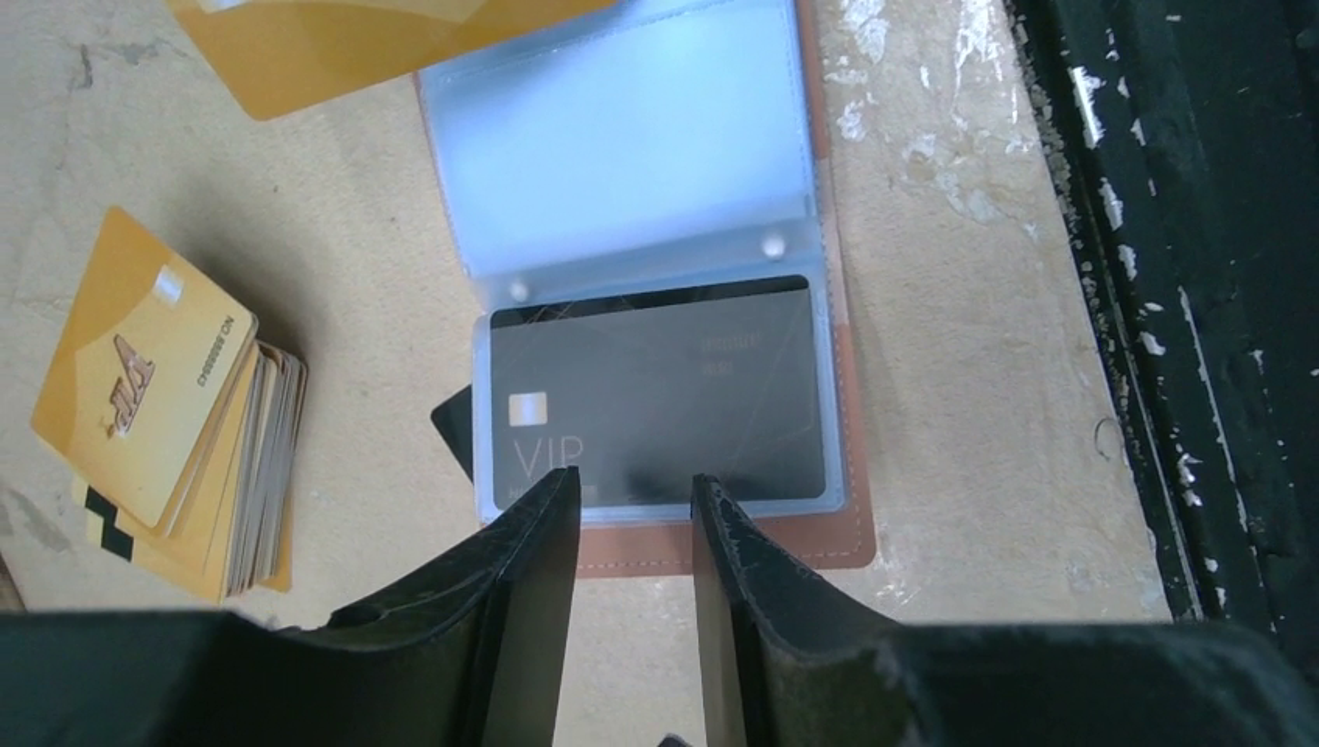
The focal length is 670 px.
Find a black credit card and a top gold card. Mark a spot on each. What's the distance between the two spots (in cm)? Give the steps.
Black credit card: pixel (657, 388), depth ≈ 16.4 cm
Top gold card: pixel (157, 327), depth ≈ 19.1 cm
Gap in the image plane ≈ 14.6 cm
Depth gap = 19.1 − 16.4 = 2.7 cm
Total distance = √(gap in the image plane² + depth gap²) = √(14.6² + 2.7²) = 14.8 cm
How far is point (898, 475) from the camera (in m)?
0.180
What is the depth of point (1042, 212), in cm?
15.9
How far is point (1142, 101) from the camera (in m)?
0.146
